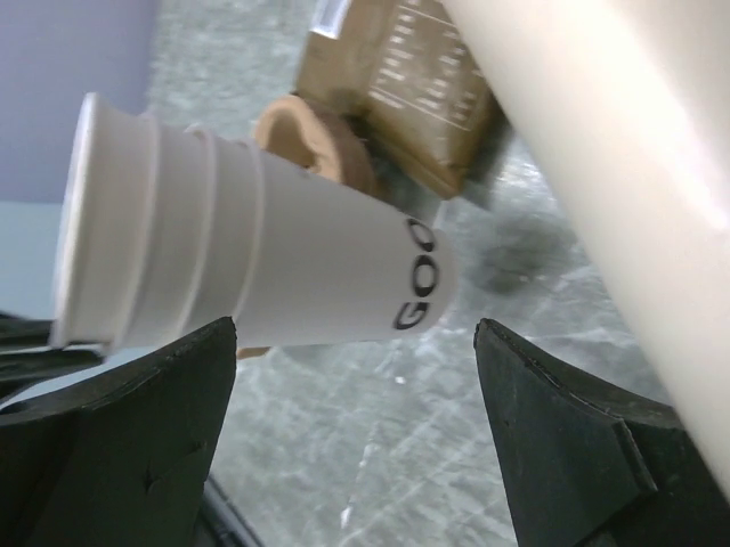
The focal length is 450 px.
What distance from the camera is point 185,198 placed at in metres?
0.130

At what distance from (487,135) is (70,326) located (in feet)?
0.790

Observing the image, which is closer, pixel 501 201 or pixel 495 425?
pixel 495 425

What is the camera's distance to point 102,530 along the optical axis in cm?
7.7

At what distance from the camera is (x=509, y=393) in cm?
11.4

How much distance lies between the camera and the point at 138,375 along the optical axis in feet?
0.307

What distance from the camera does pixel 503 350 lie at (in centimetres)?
11.9

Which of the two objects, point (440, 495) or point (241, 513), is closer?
point (440, 495)

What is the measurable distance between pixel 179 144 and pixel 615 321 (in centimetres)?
22.0

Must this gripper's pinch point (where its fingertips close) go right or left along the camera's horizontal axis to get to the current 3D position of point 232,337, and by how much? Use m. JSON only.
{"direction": "left", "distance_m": 0.039}

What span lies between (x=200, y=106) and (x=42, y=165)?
0.247m

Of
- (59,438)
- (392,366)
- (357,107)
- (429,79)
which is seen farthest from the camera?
(392,366)

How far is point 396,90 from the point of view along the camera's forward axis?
27.6 centimetres

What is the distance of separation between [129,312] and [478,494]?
0.252 m

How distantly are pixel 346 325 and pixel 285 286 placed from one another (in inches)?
1.48

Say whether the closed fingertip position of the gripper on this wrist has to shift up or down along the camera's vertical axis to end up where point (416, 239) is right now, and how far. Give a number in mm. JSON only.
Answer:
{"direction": "up", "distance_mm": 32}

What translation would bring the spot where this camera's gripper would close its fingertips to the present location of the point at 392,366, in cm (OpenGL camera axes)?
(2.0, -5.3, -18.5)

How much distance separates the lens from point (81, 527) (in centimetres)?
7.3

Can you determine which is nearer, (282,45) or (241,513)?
(282,45)

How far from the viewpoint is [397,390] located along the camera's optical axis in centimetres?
33.3

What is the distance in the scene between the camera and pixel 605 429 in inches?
2.62

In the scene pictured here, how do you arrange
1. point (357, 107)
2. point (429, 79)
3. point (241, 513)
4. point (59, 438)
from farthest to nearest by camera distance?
point (241, 513) → point (357, 107) → point (429, 79) → point (59, 438)

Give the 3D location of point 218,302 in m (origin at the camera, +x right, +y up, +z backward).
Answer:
(-0.049, -0.010, -0.142)

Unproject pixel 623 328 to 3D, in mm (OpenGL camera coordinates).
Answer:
(130, -30, -232)

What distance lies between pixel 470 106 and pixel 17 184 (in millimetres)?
596

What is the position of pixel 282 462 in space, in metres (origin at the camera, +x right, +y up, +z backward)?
(-0.088, -0.184, -0.430)

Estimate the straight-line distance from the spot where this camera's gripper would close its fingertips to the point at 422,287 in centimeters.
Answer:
5.4
